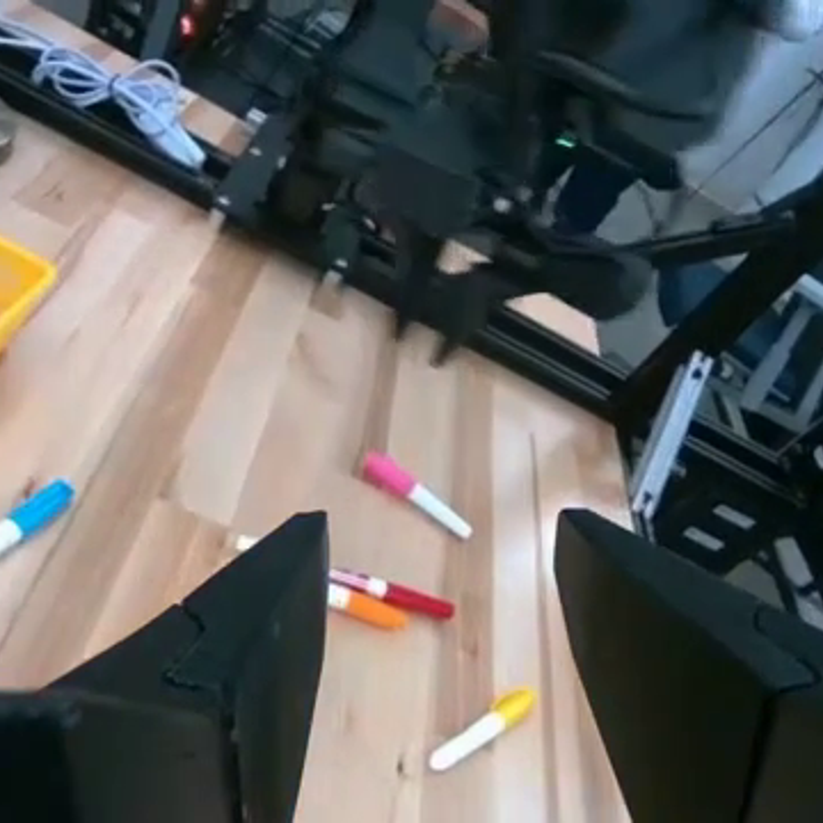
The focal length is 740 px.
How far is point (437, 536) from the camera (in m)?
0.493
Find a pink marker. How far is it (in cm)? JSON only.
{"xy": [385, 472], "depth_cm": 49.4}
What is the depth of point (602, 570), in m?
0.089
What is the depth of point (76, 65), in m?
0.603
